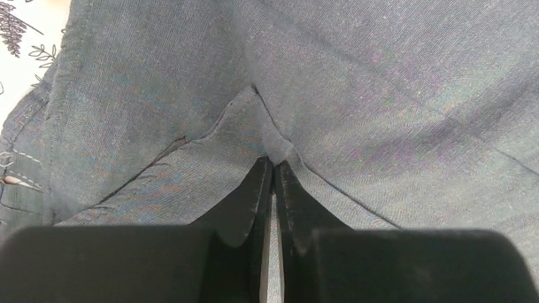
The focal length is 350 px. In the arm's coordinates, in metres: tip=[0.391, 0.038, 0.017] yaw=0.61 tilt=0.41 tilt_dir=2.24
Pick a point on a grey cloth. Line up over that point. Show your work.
Grey cloth: pixel (381, 50)
Going straight down, the gripper lands at: (273, 167)
Offset right in the picture ≈ 0.039 m
Offset up in the picture ≈ 0.052 m
Picture right, in the arm's axes = (cos(yaw), sin(yaw)) = (cos(0.61), sin(0.61)) = (0.820, 0.573)
Picture up, in the arm's axes = (-sin(yaw), cos(yaw)) = (-0.573, 0.820)
Move = offset right · picture right + offset up · picture up = 0.039 · (0.820, 0.573) + 0.052 · (-0.573, 0.820) = (0.002, 0.065) m
New position = tip + move = (0.391, 0.038) + (0.002, 0.065) = (0.393, 0.103) m
Length of the move = √(0.002² + 0.065²) = 0.065 m
Lined up to begin with (within 0.02 m)? 0.065 ≥ 0.02, so no
